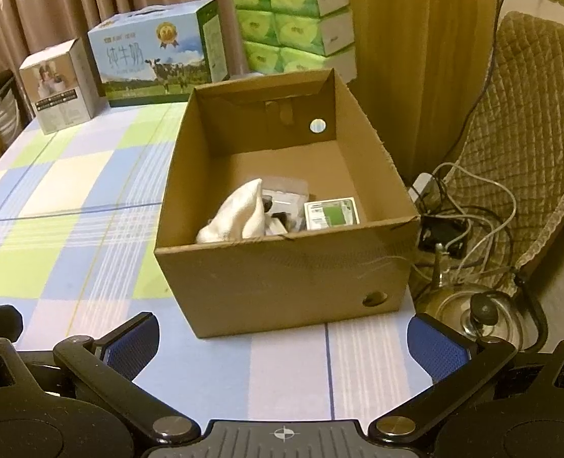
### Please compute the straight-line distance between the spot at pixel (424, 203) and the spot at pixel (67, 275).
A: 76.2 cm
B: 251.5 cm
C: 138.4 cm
A

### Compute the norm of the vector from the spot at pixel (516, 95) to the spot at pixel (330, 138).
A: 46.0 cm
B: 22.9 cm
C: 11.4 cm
A

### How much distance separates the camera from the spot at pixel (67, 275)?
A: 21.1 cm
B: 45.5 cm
B

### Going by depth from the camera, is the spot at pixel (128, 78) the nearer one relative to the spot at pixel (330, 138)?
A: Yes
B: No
B

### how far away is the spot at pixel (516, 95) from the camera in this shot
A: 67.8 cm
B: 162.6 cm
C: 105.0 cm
A

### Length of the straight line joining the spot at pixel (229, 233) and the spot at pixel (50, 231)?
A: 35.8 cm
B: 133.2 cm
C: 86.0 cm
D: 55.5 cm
A

